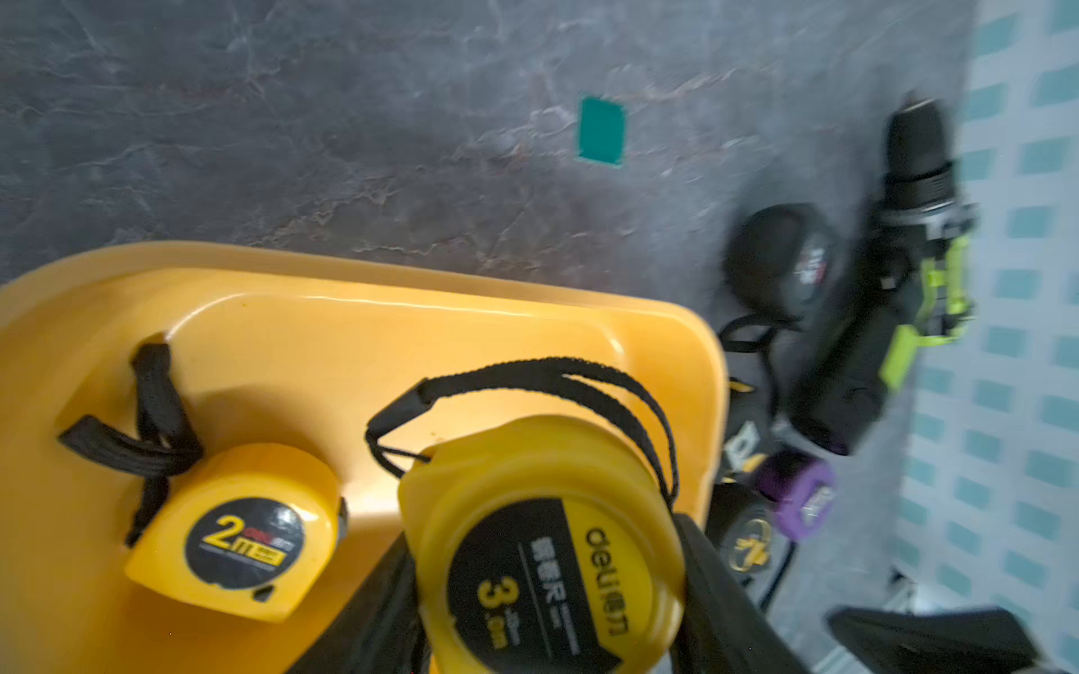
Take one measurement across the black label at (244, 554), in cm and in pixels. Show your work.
Physical size: about 3.5 cm
Opposite edges: (241, 498), (247, 588)
Apparent size = sqrt((247 - 241)^2 + (588 - 498)^2) = 90 px
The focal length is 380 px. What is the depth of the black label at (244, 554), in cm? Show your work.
Depth = focal length * physical size / apparent size = 380 * 3.5 / 90 = 14.8 cm
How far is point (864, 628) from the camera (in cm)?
18.9
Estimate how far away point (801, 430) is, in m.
0.311
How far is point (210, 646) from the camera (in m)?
0.148
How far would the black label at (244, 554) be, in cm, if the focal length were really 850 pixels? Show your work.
Depth = focal length * physical size / apparent size = 850 * 3.5 / 90 = 33.1 cm
